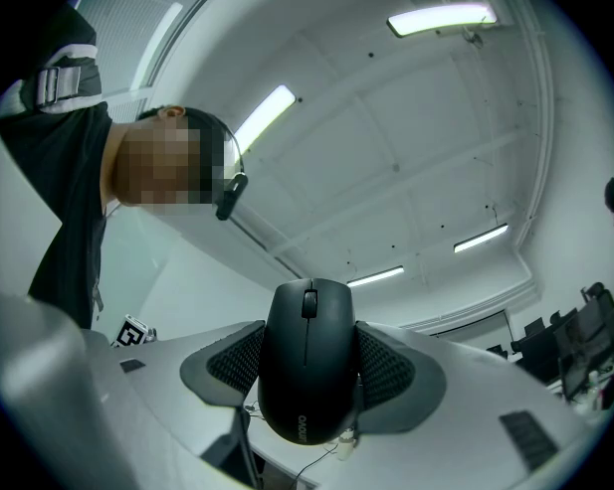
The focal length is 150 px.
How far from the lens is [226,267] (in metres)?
2.321

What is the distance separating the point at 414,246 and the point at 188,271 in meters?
3.976

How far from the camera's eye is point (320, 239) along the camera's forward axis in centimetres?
306.6

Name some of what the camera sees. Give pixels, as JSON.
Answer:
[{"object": "mouse", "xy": [307, 360]}]

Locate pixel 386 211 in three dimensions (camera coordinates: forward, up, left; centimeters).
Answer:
(238.8, 58.9, -137.4)

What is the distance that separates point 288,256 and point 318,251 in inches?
30.96

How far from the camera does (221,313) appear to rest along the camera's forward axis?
188.7cm

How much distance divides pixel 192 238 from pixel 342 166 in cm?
253.0

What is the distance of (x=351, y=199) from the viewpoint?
7.730ft

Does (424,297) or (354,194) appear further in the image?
(424,297)

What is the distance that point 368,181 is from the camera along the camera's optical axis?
210.3 cm

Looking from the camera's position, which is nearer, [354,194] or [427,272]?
[354,194]

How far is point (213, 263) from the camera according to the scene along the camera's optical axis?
2156mm

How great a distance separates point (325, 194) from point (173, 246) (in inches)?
95.43

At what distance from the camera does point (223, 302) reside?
1995mm

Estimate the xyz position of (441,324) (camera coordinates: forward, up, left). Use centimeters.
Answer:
(242.6, -177.6, -299.5)

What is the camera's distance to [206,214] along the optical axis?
245.6 centimetres

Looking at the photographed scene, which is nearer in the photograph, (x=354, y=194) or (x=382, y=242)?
(x=354, y=194)
